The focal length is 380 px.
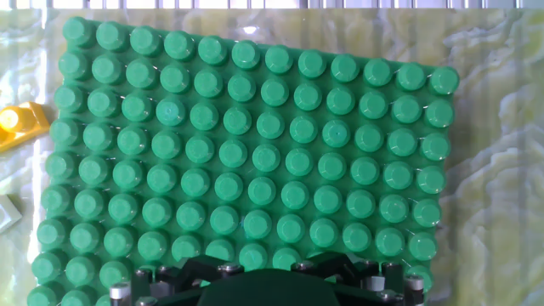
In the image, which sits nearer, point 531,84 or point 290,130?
point 290,130

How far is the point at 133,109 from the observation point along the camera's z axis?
0.36m

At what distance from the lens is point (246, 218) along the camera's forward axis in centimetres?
36.5

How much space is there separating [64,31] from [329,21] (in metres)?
0.27

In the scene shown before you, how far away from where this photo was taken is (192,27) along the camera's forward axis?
425mm

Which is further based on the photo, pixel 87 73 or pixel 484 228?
pixel 484 228

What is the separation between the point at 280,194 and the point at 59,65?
0.786ft

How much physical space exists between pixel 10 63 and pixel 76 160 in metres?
0.16

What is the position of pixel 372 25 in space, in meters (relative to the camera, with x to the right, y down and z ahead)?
(0.109, -0.139, 0.429)

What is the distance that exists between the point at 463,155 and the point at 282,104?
21.7 centimetres

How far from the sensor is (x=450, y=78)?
36.3cm

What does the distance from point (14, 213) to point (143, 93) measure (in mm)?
202

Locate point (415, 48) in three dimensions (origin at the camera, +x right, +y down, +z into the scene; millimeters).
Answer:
(157, -113, 430)

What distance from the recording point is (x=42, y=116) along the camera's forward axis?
41.5 cm

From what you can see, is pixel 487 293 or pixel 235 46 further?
pixel 487 293

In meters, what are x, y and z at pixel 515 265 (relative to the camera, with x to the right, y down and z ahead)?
(0.270, 0.130, 0.431)

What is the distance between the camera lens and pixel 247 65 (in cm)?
36.4

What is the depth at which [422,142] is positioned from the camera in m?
0.37

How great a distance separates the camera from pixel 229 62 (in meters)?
0.37

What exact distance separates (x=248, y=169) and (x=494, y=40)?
12.30 inches

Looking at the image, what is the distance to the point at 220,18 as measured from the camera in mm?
426
